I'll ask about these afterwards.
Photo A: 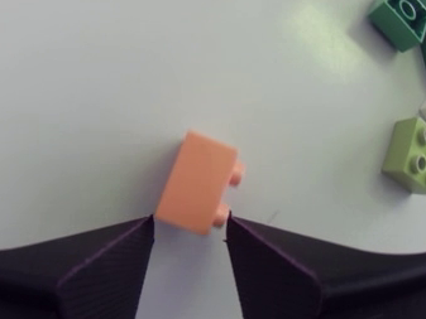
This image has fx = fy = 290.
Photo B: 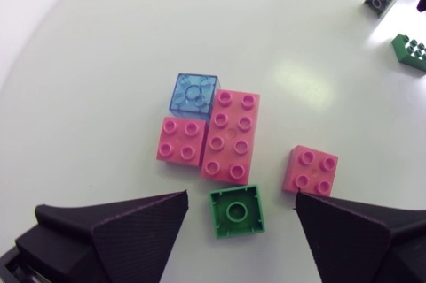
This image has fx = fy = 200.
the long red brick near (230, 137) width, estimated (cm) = 3.1
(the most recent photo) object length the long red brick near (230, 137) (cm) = 6.2
